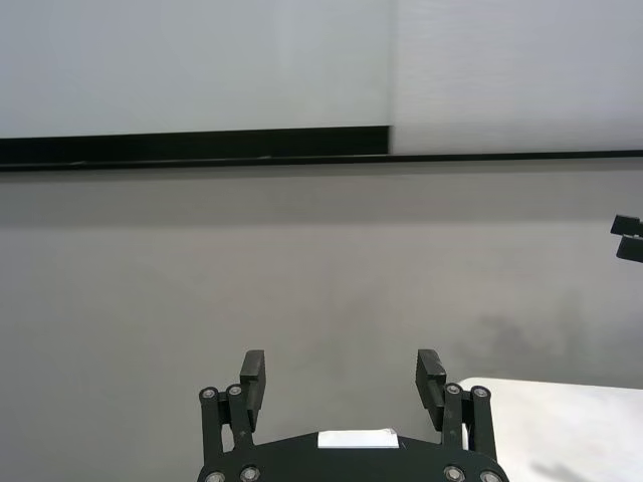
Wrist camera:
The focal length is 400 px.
Tell me the distance between the spot at pixel 584,136 and the spot at pixel 288,19. (in mm) Reply in plain English.
About 479mm, straight-line.
What distance is the spot at pixel 175,60 from the camera at, in mm? Reply in plain English.
About 544mm from the camera.
Which one is closer up, the spot at pixel 290,210 or the spot at pixel 388,376? Reply in plain English.
The spot at pixel 290,210 is closer to the camera.
Depth to the spot at pixel 324,224, please. (in mm) Reply in plain English.
Its depth is about 606mm.
Quick one: the spot at pixel 362,184 or the spot at pixel 288,19, which is farther out from the camera? Reply in plain English.
It would be the spot at pixel 362,184.
